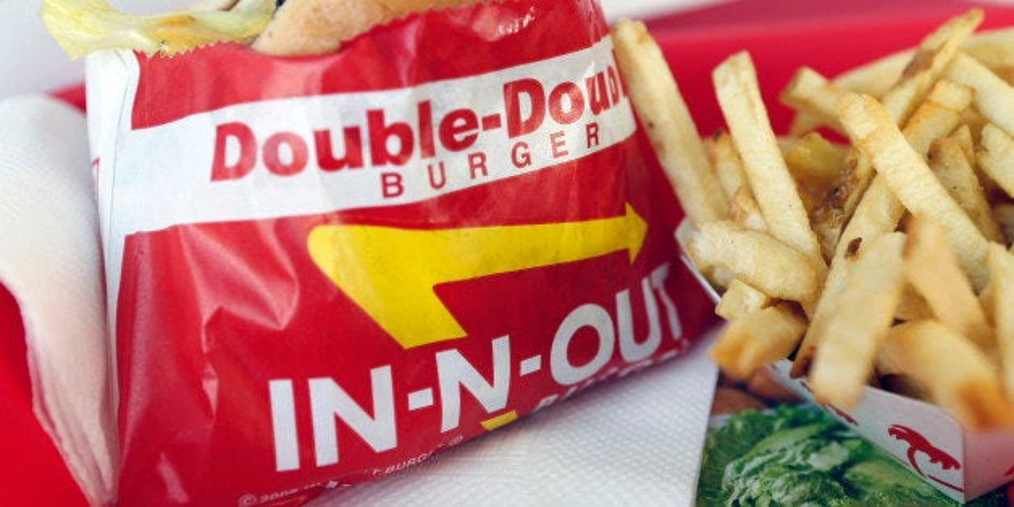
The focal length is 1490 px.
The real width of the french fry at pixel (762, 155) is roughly 0.8 centimetres.
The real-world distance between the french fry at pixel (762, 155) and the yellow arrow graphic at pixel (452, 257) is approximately 7.3 centimetres.
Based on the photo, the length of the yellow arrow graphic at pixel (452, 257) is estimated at 7.0 centimetres.
